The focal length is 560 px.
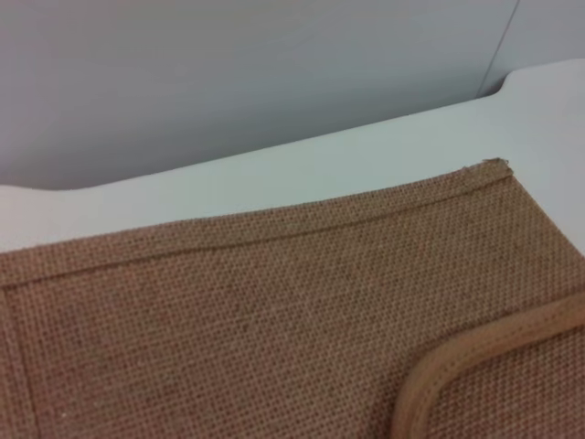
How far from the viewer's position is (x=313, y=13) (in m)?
0.291

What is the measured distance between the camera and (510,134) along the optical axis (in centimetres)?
39.2

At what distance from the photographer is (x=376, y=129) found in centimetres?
37.0

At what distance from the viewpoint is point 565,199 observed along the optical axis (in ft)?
1.136

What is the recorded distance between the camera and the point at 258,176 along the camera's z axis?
1.041 feet

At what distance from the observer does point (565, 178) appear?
0.364 meters

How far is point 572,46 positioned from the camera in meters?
0.444

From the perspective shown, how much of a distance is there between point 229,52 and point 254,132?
5.8 centimetres

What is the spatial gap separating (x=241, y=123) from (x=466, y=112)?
0.177m

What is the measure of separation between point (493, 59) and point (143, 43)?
261 mm

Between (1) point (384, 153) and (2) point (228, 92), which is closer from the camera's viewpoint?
(2) point (228, 92)

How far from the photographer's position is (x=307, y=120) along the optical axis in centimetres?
34.4

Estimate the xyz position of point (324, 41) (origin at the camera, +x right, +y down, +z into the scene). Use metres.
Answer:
(0.021, -0.099, 0.307)

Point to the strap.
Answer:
(475,351)

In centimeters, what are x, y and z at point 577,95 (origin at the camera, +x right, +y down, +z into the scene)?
(23.4, -10.2, 45.3)

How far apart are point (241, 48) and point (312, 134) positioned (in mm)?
88

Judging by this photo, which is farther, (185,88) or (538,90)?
(538,90)

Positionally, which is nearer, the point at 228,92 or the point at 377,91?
the point at 228,92
